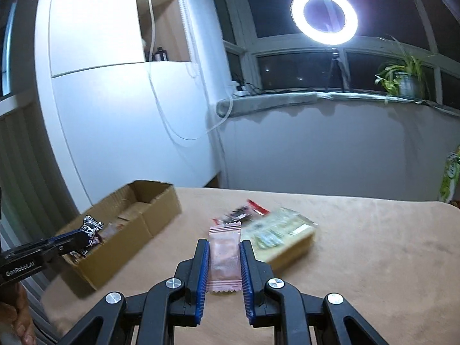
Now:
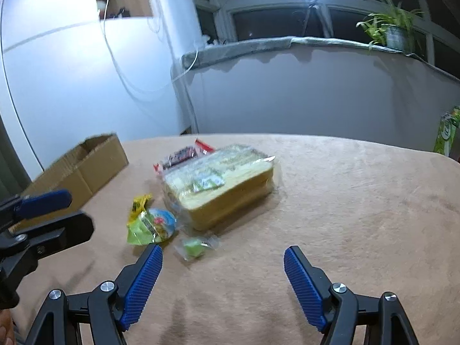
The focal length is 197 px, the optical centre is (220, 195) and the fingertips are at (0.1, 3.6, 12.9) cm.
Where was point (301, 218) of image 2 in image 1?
[332, 265]
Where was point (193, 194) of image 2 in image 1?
[259, 249]
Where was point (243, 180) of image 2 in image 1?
[296, 241]
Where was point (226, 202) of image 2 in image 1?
[284, 256]
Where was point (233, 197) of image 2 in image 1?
[289, 252]
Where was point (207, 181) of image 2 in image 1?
[269, 240]
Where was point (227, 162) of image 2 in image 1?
[283, 226]
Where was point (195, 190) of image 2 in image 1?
[261, 247]
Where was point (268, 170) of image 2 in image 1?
[312, 233]
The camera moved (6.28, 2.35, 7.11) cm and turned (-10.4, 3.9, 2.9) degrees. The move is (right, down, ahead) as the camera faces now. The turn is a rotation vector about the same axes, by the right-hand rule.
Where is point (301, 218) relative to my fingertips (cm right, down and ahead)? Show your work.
In image 1: (332, 265)
Lens distortion: too large to triangulate
Depth: about 17.4 cm
Right of the camera: about 7.6 cm
Down from the camera: about 2.1 cm
Offset = (right, down, depth) - fingertips = (7.6, 2.1, 17.4) - (0.1, 3.6, 12.9) = (7.5, -1.5, 4.5) cm
Between the fingers? no
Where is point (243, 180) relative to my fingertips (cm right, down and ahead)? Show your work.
In image 1: (296, 241)
Lens distortion: too large to triangulate
Depth: about 18.4 cm
Right of the camera = (x - centre x) * depth / focal length = (243 - 220) * 18.4 / 197 = 2.1 cm
Down from the camera = (y - centre y) * depth / focal length = (180 - 195) * 18.4 / 197 = -1.4 cm
Offset = (right, down, depth) - fingertips = (2.1, -1.4, 18.4) - (0.1, 3.6, 12.9) = (2.0, -5.0, 5.5) cm
Between the fingers? no
